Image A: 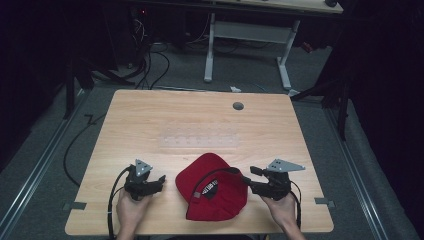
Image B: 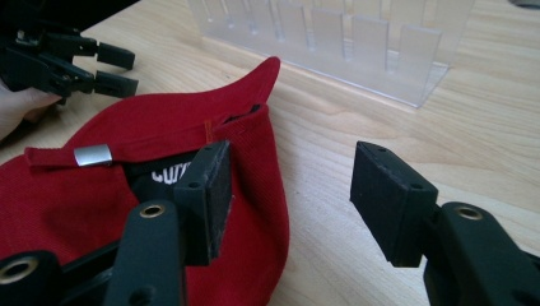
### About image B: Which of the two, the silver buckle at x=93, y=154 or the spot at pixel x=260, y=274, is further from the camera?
silver buckle at x=93, y=154

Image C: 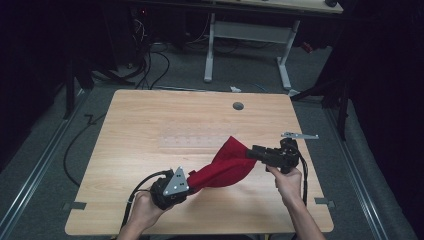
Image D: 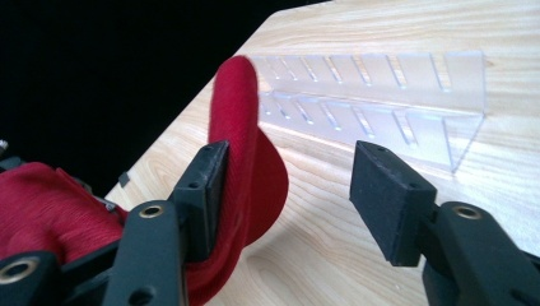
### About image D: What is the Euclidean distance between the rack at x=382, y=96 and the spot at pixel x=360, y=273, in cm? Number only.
18.8

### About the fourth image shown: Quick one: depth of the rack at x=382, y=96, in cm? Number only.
30.5

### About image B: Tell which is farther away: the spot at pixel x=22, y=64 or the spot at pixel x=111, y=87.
spot at pixel x=111, y=87

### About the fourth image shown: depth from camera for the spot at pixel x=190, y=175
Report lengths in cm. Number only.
8.0

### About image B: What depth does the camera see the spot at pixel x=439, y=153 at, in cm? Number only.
20.3

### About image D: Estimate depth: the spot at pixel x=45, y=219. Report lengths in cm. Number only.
18.1

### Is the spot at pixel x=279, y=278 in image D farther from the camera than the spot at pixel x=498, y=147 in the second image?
yes

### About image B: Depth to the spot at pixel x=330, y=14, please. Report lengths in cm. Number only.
22.6

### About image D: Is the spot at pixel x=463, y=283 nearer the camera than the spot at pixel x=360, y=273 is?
yes

